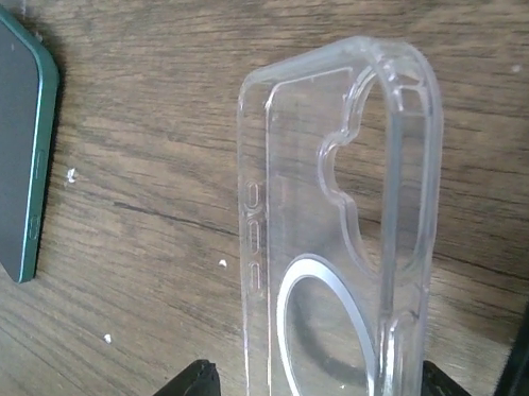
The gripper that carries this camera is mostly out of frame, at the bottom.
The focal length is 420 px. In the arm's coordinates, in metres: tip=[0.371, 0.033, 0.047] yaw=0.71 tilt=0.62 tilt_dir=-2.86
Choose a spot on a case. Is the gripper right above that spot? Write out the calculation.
Case: pixel (335, 320)
Going straight down, the gripper lands at: (365, 340)
Error right in the image ≈ -0.011 m
Error up in the image ≈ 0.003 m
Image right, in the arm's axes = (cos(yaw), sin(yaw)) = (cos(0.71), sin(0.71)) = (0.758, 0.652)
Image up, in the arm's axes = (-sin(yaw), cos(yaw)) = (-0.652, 0.758)
Move = error right × image right + error up × image up = -0.011 × (0.758, 0.652) + 0.003 × (-0.652, 0.758) = (-0.010, -0.005) m
Target = tip + move = (0.371, 0.033) + (-0.010, -0.005) = (0.361, 0.028) m
Distance to move = √((-0.010)² + (-0.005)²) = 0.011 m
Lined up (within 0.02 m)? 0.011 < 0.02, so yes
